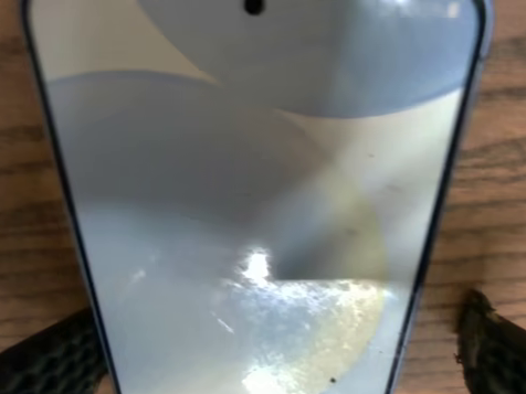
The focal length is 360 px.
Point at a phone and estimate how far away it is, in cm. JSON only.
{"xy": [255, 117], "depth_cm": 6.1}
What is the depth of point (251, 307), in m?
0.081
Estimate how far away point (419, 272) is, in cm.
7.7
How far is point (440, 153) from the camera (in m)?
0.065
